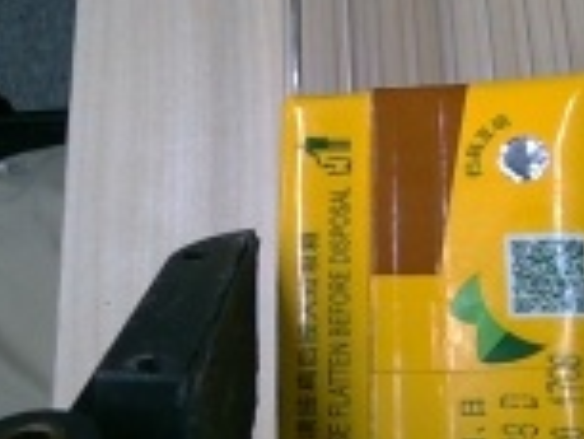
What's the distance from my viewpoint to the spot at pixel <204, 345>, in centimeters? about 7.6cm
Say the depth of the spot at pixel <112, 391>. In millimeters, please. about 71mm
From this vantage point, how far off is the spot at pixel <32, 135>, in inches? about 18.0in
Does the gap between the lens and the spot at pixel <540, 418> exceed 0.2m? no
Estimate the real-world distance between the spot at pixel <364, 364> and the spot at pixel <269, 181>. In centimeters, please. about 14.9cm
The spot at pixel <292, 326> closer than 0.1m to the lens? yes
